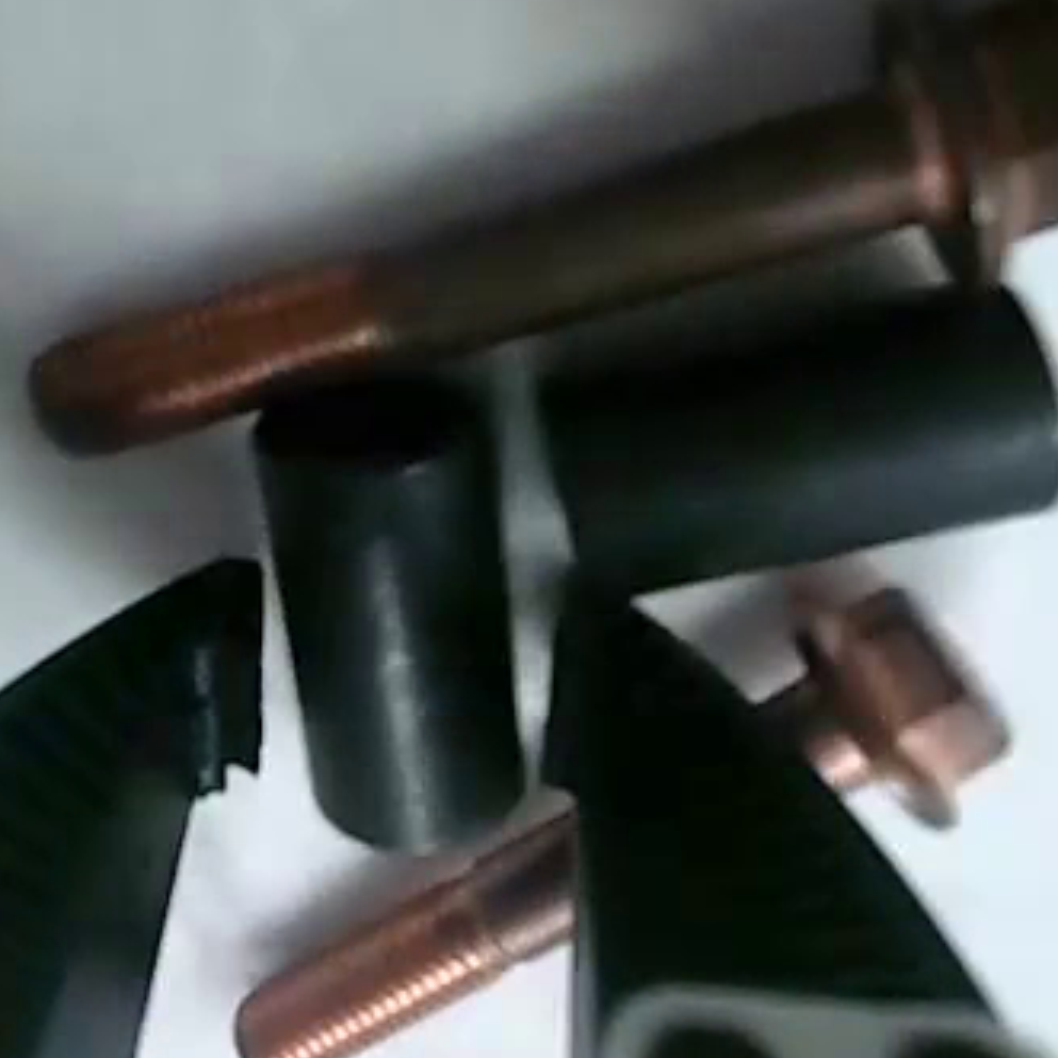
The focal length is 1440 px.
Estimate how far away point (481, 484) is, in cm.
10.7
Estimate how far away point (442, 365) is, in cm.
11.4
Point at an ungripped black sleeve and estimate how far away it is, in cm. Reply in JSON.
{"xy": [388, 509], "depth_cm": 10.3}
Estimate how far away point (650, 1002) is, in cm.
8.2
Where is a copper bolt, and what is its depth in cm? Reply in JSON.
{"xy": [580, 254], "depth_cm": 10.2}
